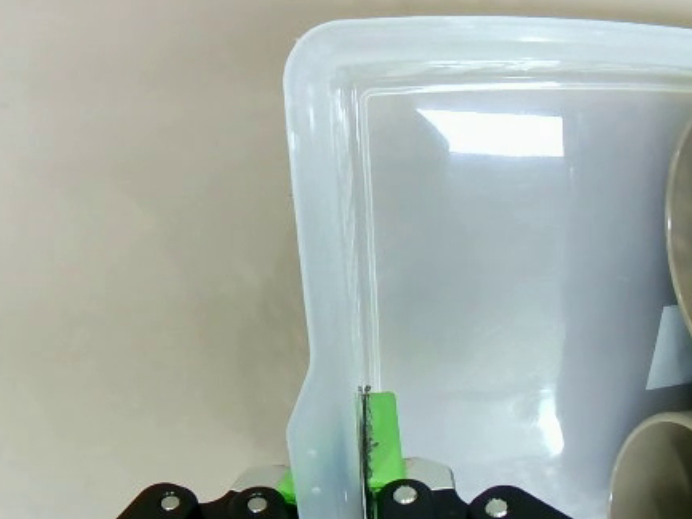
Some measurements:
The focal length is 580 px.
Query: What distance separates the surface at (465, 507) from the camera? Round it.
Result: 4 in
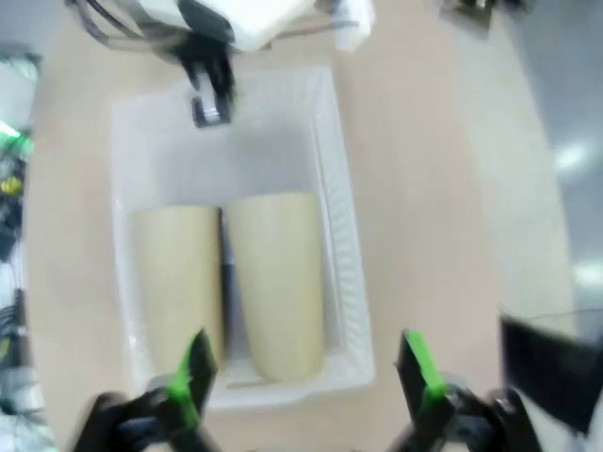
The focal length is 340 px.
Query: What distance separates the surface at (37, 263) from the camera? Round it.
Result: 14 in
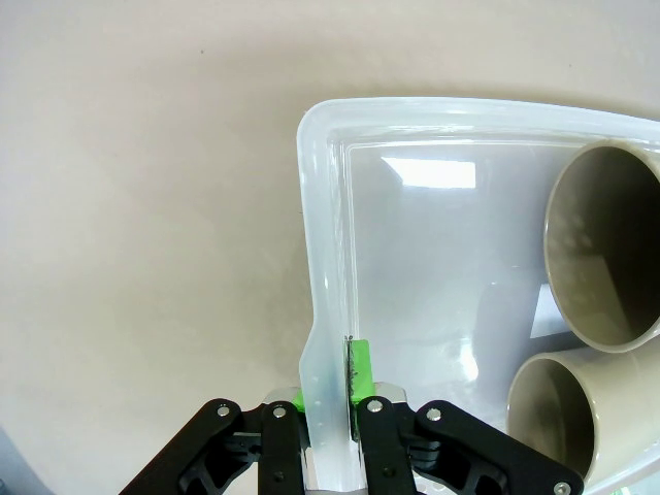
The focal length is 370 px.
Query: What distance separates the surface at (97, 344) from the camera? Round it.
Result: 8 in
